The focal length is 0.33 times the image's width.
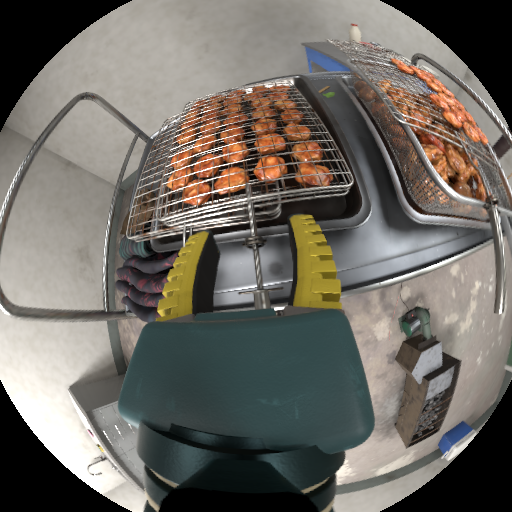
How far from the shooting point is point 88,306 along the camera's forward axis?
1197mm

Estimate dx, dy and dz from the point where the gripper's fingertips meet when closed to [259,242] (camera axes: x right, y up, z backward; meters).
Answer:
(0.007, -0.001, -0.018)

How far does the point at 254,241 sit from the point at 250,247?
0.67 inches

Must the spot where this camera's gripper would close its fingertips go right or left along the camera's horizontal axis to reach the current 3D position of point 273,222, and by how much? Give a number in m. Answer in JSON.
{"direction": "right", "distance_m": 0.027}

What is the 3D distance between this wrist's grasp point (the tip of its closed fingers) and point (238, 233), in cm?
6.6

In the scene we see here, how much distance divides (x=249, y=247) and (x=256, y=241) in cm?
1.6

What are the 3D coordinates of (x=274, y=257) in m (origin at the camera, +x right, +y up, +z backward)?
(0.023, -0.002, -0.215)

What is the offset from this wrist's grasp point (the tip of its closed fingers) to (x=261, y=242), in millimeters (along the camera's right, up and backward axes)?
(9, -1, -19)

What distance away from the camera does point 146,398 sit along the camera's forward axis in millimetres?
31

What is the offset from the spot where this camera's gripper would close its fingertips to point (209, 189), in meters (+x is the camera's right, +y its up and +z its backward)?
(-0.052, 0.067, -0.052)

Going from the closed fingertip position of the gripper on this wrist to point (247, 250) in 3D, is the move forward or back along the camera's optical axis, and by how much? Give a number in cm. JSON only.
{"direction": "forward", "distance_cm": 8.7}

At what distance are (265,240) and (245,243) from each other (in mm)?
19

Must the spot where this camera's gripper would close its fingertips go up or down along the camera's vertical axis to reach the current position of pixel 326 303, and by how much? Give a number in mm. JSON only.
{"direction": "down", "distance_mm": 32}

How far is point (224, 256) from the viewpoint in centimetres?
23.6

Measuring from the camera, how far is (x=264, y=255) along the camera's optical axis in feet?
0.718

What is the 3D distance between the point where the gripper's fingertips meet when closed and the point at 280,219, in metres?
0.092

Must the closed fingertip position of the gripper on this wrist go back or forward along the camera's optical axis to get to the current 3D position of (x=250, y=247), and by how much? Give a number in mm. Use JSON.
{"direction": "forward", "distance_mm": 33}

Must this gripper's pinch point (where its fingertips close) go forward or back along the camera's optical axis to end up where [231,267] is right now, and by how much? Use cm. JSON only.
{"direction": "forward", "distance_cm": 9.0}

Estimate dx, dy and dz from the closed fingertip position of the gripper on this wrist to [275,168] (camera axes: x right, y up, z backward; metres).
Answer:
(0.026, 0.088, -0.040)

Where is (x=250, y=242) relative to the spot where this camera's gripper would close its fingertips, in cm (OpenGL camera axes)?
(-0.1, -0.1, -1.8)
